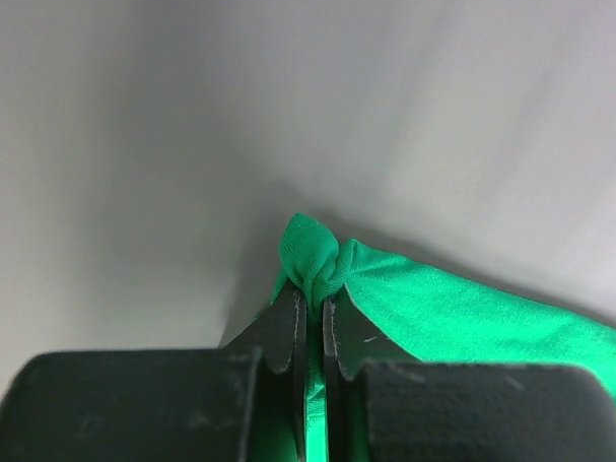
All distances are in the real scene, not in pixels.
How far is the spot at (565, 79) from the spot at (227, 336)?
Roughly 156 mm.

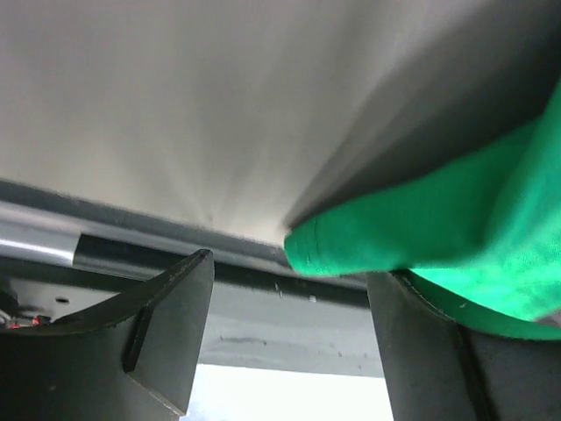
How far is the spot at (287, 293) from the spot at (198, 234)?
Roughly 66 mm.

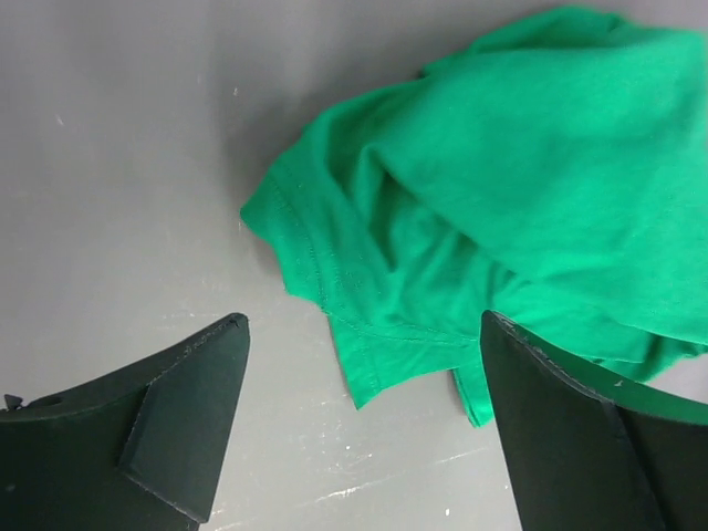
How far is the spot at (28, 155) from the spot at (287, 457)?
Roughly 209 mm.

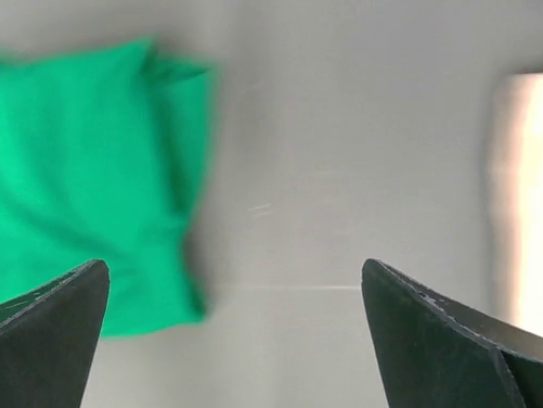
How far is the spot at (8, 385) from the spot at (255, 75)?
Roughly 245 mm.

